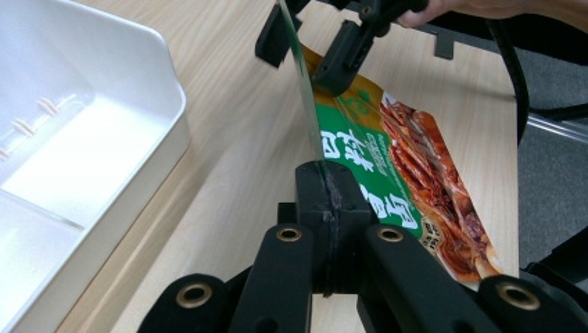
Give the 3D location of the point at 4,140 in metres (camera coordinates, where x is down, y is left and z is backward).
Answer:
(-0.020, 0.226, -0.234)

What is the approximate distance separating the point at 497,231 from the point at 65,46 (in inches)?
14.81

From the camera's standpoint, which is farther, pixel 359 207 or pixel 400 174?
pixel 400 174

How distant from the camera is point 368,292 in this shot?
7.4 centimetres

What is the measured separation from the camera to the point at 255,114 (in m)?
0.282

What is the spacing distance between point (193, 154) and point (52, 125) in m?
0.124

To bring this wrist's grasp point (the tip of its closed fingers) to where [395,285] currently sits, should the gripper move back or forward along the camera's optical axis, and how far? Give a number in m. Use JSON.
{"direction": "back", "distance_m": 0.058}

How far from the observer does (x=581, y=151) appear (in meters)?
1.171

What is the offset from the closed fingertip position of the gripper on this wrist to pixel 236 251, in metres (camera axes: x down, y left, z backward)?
(0.054, 0.051, -0.103)

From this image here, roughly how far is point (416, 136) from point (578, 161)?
131.6 cm

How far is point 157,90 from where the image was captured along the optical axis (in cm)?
23.8

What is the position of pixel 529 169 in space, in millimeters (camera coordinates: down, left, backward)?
(12, -876, -1113)

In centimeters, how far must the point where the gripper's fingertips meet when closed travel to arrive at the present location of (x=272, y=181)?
13.7

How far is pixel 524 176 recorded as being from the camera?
1098 millimetres

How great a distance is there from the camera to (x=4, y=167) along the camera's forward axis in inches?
9.13

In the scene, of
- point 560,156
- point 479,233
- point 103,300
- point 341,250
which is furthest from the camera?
point 560,156

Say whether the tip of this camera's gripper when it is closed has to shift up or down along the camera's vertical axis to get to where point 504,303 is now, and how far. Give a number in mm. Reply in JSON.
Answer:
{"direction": "down", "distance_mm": 16}

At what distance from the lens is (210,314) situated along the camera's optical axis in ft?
0.167

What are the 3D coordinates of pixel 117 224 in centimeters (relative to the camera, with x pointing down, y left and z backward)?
(3.7, 11.5, -19.4)

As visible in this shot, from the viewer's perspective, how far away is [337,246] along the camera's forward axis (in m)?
0.080

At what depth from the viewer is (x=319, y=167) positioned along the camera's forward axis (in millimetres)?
120

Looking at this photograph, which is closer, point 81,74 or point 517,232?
point 517,232

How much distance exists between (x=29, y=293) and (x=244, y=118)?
0.197 m

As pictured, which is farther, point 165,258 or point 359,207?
point 165,258

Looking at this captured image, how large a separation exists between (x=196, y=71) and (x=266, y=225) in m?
0.179

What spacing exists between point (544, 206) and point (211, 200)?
1241 mm

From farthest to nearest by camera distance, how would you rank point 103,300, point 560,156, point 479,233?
point 560,156
point 479,233
point 103,300
